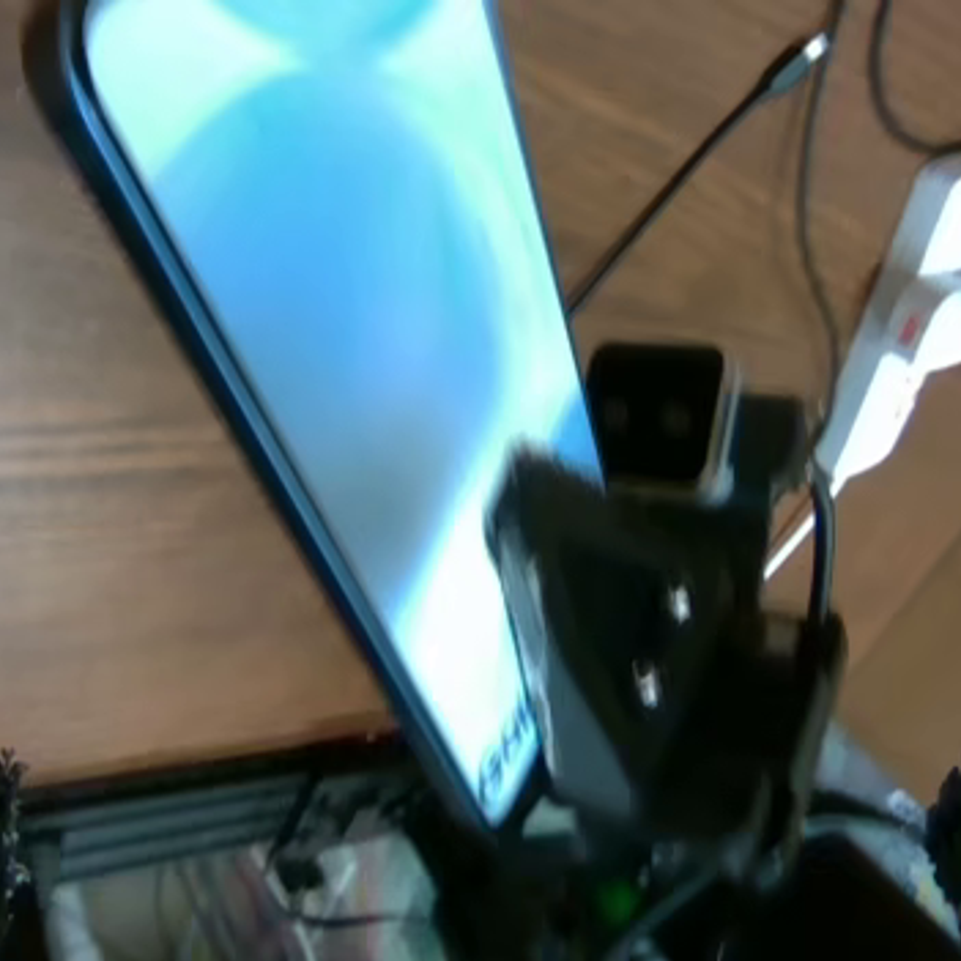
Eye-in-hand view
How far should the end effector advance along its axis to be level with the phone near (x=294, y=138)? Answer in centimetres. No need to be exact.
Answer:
4 centimetres
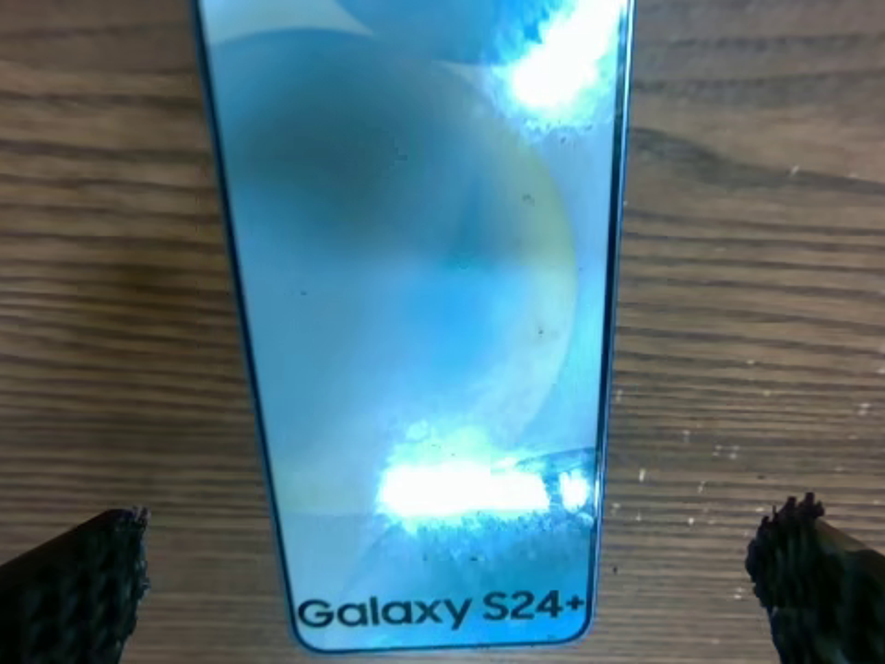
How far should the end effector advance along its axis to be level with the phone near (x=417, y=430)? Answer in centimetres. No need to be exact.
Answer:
4 centimetres
